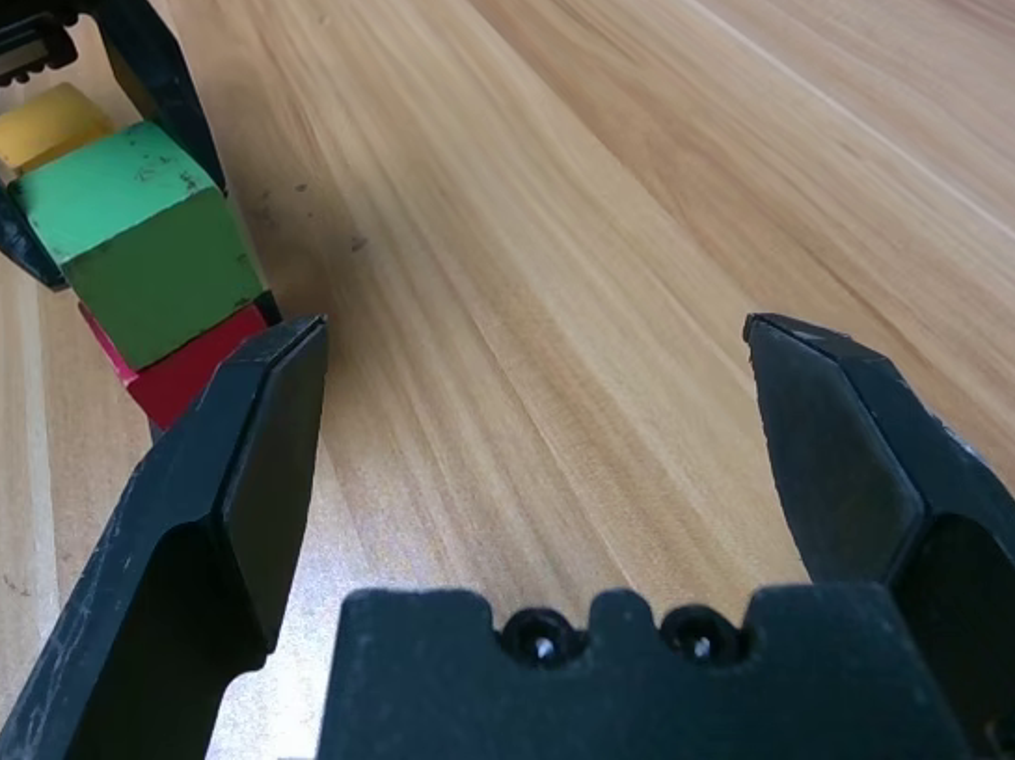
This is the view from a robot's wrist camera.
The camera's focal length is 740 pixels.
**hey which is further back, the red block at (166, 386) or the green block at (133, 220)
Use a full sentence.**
As for the red block at (166, 386) and the green block at (133, 220), the farther away is the red block.

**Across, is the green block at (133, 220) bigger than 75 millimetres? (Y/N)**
N

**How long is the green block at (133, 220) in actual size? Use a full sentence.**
The longest side of the green block at (133, 220) is approximately 57 millimetres.

